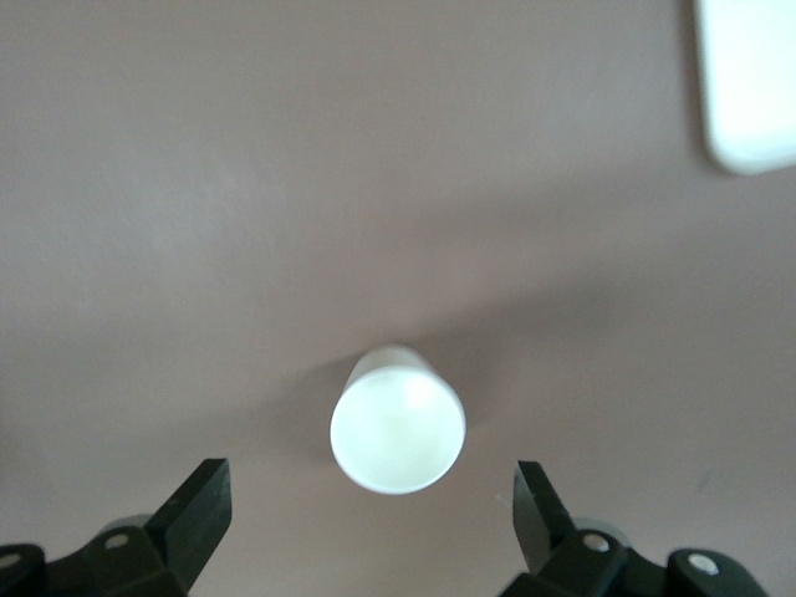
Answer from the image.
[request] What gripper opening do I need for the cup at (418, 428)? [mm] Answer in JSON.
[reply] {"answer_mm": 76}
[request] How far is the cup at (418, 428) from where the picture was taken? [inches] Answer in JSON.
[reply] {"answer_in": 10.7}
